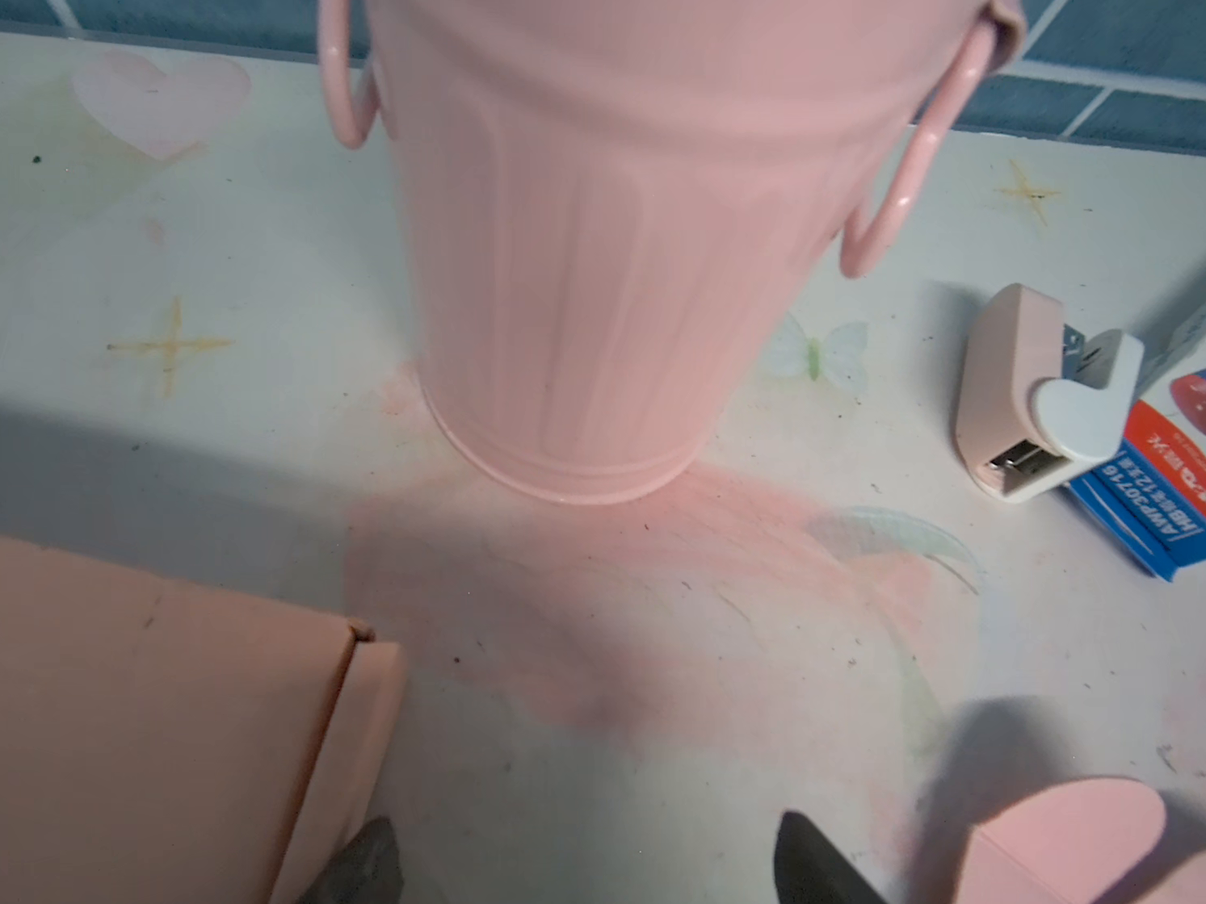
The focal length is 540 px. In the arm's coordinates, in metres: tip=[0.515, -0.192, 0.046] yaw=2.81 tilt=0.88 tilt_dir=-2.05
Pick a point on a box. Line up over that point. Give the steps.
Box: at (1197, 446)
Where the gripper would land: (550, 826)
Offset right in the picture ~ 0.207 m
Offset up in the picture ~ 0.100 m
Picture right, in the arm's axes = (cos(yaw), sin(yaw)) = (cos(2.81), sin(2.81)) = (-0.946, 0.326)
Picture up, in the arm's axes = (-sin(yaw), cos(yaw)) = (-0.326, -0.946)
Move = offset right * picture right + offset up * picture up = 0.207 * (-0.946, 0.326) + 0.100 * (-0.326, -0.946) = (-0.228, -0.027) m
Target = tip + move = (0.515, -0.192) + (-0.228, -0.027) = (0.287, -0.219) m
Distance to move = sqrt((-0.228)**2 + (-0.027)**2) = 0.230 m
Lined up to begin with (within 0.02 m)? 0.230 >= 0.02, so no
